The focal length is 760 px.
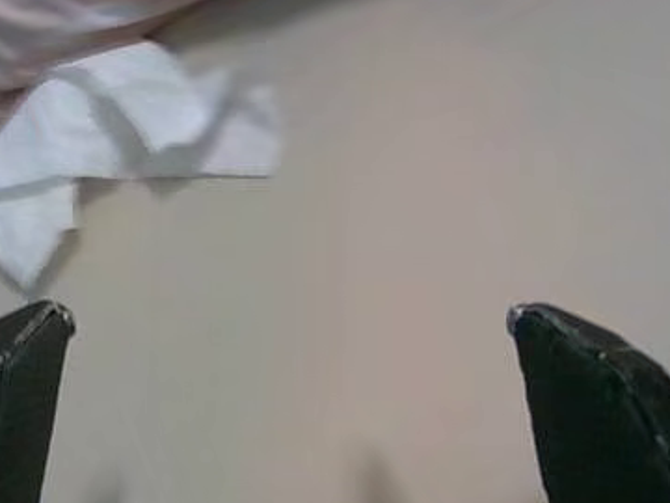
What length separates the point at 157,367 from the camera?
0.26 meters

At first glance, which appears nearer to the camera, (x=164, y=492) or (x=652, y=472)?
(x=652, y=472)

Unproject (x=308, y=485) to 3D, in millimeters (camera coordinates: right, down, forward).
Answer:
(-9, 71, 229)

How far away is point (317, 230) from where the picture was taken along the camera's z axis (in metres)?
0.26

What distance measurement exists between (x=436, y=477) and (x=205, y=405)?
0.257 feet

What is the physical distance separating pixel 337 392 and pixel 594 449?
0.15 meters

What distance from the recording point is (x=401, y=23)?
0.881ft

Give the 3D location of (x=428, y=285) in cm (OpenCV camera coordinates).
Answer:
(2.8, 1.0, 23.4)

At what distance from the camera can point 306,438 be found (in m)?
0.23

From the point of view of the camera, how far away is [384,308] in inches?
9.35

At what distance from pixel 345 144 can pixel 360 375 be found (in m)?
0.08

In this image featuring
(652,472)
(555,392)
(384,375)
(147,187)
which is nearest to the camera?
(652,472)

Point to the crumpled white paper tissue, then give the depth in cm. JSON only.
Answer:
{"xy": [116, 140], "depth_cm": 28.7}

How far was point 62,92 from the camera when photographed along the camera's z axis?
11.64 inches

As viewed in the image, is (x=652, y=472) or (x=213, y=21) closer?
(x=652, y=472)

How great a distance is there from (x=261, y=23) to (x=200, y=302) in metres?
0.11

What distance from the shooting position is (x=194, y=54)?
0.30 metres

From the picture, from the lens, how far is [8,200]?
29.5cm
